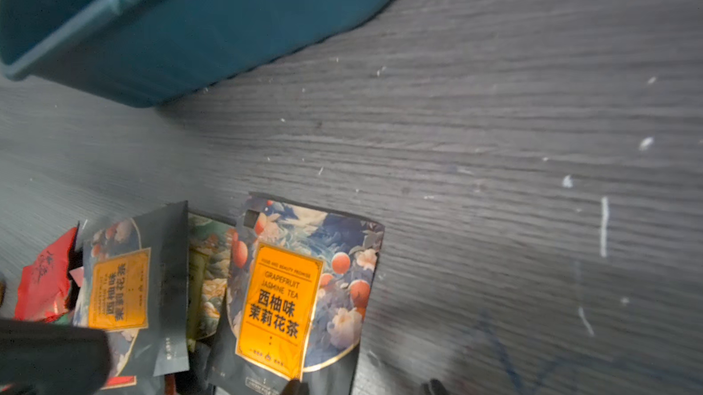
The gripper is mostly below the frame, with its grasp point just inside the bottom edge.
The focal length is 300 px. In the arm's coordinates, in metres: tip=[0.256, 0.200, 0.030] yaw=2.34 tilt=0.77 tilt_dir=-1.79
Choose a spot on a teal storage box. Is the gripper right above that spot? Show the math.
Teal storage box: at (202, 15)
Where the gripper would land: (397, 376)
Offset right in the image ≈ -0.059 m
Offset up in the image ≈ 0.125 m
Image right, in the arm's axes = (cos(yaw), sin(yaw)) = (cos(2.34), sin(2.34)) = (-0.696, 0.718)
Image up, in the arm's axes = (-sin(yaw), cos(yaw)) = (-0.718, -0.696)
Move = offset right × image right + offset up × image up = -0.059 × (-0.696, 0.718) + 0.125 × (-0.718, -0.696) = (-0.049, -0.129) m
Target = tip + move = (0.256, 0.200) + (-0.049, -0.129) = (0.207, 0.071) m
Distance to move = √((-0.049)² + (-0.129)²) = 0.138 m
Lined up (within 0.02 m)? 0.138 ≥ 0.02, so no
